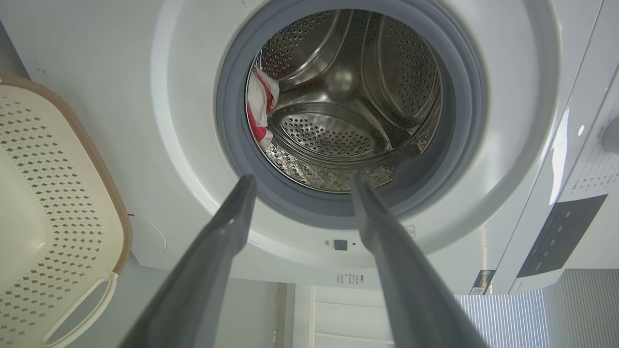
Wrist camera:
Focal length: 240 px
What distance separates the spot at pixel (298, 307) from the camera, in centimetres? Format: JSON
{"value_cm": 194.9}
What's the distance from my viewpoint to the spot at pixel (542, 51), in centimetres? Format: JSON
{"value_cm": 23.1}
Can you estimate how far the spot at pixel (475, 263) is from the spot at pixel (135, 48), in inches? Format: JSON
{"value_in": 22.4}
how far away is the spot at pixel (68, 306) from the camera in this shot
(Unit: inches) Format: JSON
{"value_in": 11.7}
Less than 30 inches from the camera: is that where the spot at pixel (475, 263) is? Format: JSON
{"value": true}
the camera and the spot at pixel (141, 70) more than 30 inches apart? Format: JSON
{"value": false}
